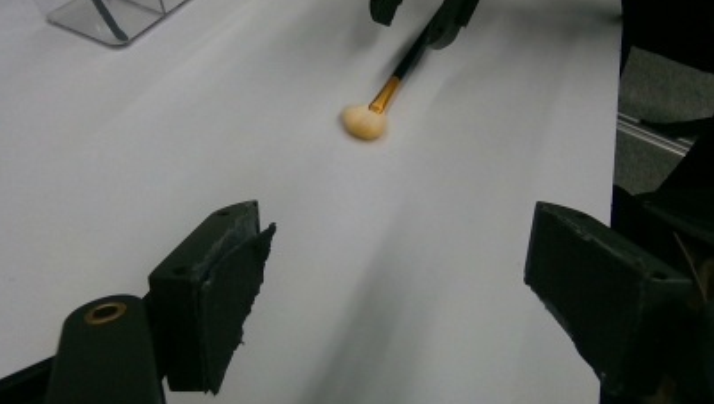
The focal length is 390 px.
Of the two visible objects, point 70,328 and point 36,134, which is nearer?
point 70,328

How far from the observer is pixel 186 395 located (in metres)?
0.143

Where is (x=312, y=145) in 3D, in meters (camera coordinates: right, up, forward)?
(-0.025, 0.032, 0.218)

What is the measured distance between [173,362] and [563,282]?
0.269 ft

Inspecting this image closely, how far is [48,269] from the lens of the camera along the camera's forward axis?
0.163 meters

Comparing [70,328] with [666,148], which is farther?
[666,148]

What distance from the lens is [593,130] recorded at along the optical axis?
0.843 ft

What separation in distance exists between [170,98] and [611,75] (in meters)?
0.315

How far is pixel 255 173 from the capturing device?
203 mm

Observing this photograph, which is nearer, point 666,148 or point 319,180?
point 319,180

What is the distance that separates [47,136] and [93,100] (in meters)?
0.031

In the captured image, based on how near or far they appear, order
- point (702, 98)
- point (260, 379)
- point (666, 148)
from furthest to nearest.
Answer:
1. point (702, 98)
2. point (666, 148)
3. point (260, 379)

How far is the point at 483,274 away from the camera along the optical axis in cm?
18.9

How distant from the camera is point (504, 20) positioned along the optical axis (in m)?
0.316

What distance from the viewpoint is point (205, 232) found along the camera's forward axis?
0.266 feet

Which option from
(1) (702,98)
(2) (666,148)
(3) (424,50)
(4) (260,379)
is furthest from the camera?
(1) (702,98)

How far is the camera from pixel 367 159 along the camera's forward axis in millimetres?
218

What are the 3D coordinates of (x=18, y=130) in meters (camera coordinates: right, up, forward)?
(-0.173, 0.036, 0.198)

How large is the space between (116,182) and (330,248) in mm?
110

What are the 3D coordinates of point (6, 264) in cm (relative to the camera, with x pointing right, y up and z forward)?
(-14.7, -2.6, 16.2)

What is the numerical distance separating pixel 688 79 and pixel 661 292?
6.006ft

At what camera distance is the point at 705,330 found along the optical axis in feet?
0.203

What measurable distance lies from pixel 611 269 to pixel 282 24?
10.38 inches
